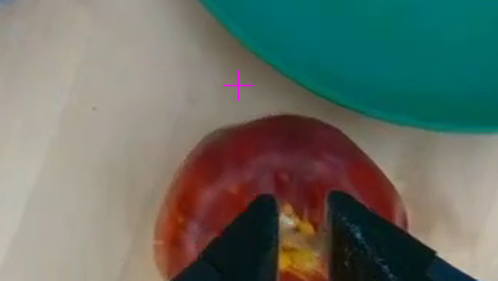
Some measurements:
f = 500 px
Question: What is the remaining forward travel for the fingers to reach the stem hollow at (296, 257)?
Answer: 2.1 centimeters

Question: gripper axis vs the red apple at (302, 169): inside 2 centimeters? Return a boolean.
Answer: true

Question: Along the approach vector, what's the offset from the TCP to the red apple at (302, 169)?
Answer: 3.6 centimeters

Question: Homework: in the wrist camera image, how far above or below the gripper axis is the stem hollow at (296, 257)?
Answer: down 2.7 centimeters

